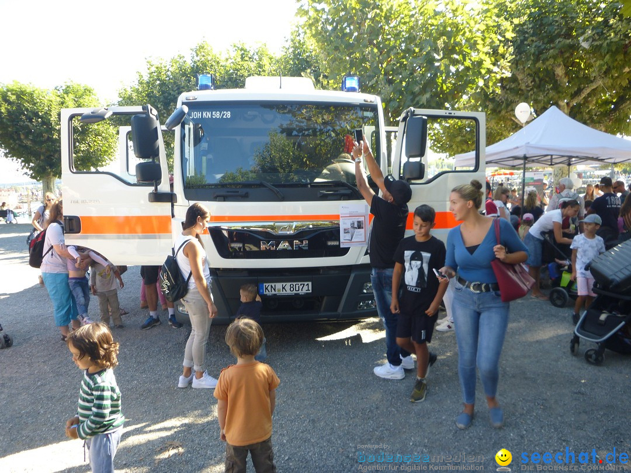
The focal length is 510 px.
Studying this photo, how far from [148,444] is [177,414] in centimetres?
49

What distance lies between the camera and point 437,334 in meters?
6.02

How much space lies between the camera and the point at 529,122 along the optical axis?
17.0 m

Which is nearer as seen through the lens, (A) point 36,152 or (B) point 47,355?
(B) point 47,355

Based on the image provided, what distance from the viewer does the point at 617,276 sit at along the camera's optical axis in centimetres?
478

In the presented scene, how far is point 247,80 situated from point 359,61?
462 cm

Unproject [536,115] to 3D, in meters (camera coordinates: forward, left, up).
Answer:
(16.86, -7.32, 4.00)

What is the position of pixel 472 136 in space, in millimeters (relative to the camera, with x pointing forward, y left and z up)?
(15016, -4654, 2944)

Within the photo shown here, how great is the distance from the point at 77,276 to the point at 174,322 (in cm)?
132

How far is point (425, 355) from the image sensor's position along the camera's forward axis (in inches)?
167

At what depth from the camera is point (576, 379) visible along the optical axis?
4578 mm

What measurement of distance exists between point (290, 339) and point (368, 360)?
1.12 m

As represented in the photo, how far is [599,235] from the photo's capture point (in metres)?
6.86

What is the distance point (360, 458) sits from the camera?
3340 mm

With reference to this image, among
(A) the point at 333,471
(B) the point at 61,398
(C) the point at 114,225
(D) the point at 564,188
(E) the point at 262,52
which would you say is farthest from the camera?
(E) the point at 262,52

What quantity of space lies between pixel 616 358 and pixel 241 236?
12.9 feet

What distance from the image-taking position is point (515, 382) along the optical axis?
4516 millimetres

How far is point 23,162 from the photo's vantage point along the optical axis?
27.8 metres

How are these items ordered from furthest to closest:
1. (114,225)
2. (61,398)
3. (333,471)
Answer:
1. (114,225)
2. (61,398)
3. (333,471)

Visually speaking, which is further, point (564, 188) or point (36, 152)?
point (36, 152)

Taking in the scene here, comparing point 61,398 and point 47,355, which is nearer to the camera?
point 61,398

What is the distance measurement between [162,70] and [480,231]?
73.9 ft

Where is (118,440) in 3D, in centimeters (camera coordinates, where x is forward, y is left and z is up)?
(267, 104, -107)
